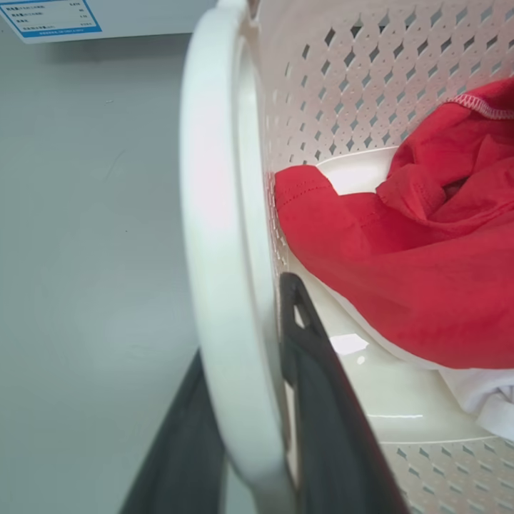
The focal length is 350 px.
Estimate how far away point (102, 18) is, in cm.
20.2
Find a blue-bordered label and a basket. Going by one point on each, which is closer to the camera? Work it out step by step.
Blue-bordered label: at (42, 18), depth ≈ 20.1 cm
Basket: at (318, 76), depth ≈ 16.0 cm
Depths: 16.0 < 20.1
Closer: basket
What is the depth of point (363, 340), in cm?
20.4
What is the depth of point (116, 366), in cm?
23.1
